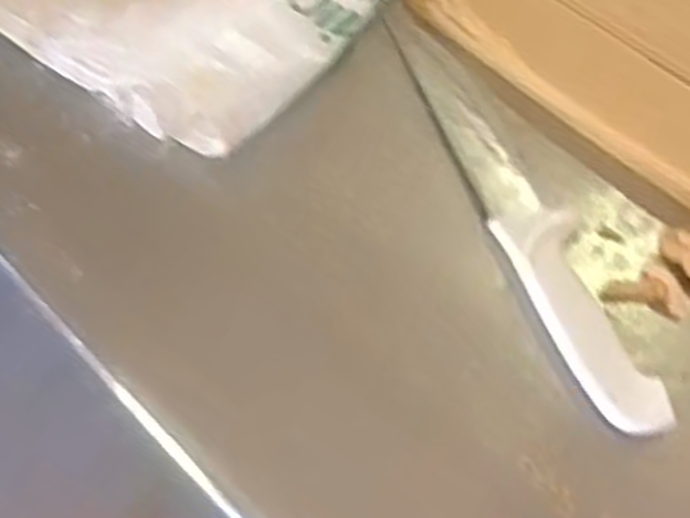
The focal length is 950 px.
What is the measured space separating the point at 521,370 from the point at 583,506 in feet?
0.246

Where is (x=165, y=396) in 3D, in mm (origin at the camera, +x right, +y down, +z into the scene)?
(-97, 74, 516)

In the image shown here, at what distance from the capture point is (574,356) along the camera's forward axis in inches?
19.91

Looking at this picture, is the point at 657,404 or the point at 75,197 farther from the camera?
the point at 75,197

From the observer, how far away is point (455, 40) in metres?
0.599

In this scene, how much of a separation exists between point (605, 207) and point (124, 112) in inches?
11.63

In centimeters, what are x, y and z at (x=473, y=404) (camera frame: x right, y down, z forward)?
(6.8, 7.7, 50.3)

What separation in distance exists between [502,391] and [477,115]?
17.5 centimetres

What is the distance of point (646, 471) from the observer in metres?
0.493

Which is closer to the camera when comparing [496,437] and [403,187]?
[496,437]

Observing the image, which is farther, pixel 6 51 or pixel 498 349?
pixel 6 51

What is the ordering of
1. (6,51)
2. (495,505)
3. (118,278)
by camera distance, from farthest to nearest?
(6,51)
(118,278)
(495,505)

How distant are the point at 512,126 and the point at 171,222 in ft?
0.699

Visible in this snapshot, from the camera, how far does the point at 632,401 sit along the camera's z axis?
0.493 meters

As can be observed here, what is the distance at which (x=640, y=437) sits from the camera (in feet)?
1.631

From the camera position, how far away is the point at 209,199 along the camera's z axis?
21.71 inches

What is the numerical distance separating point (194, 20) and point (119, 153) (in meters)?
0.093

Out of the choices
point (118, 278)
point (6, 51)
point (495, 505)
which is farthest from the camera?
point (6, 51)

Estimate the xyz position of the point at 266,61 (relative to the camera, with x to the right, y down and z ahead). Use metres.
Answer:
(-0.046, -0.116, 0.560)

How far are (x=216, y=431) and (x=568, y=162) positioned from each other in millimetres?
260

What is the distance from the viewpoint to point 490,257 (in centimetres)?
53.5

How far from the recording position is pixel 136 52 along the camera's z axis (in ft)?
1.879

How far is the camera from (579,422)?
19.53 inches
